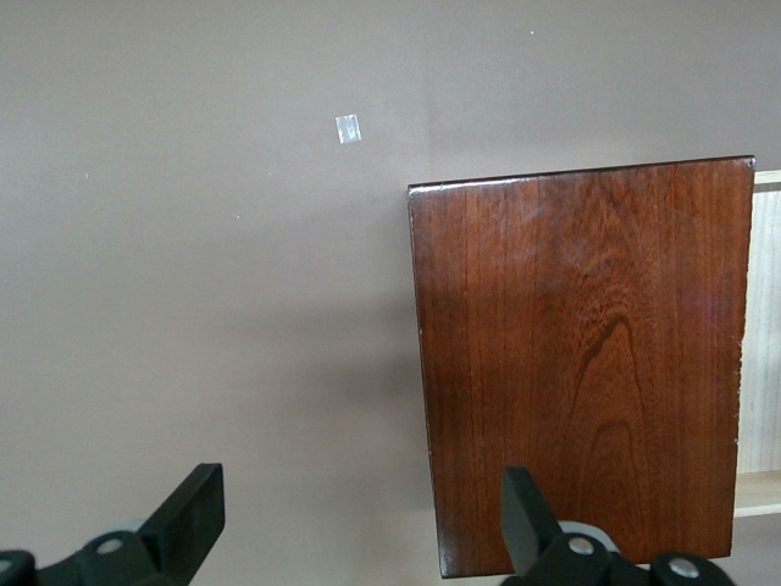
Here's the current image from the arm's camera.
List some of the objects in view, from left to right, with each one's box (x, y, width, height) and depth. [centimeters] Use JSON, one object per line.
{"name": "clear tape piece", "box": [336, 114, 25, 30], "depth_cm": 54.1}
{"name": "brown wooden box", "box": [409, 157, 345, 420], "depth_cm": 37.0}

